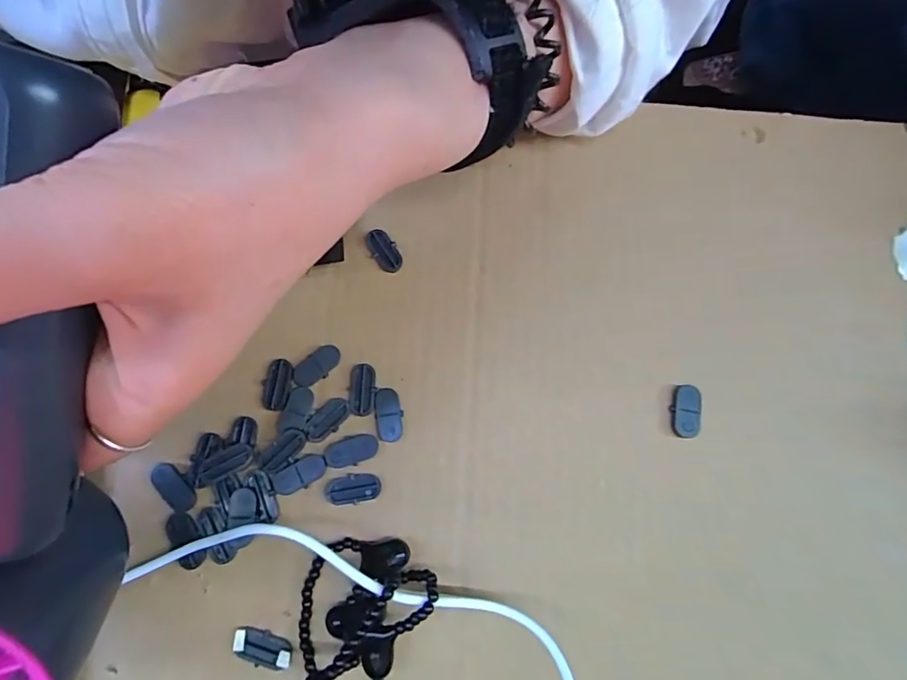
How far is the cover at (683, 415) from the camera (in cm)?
18.9
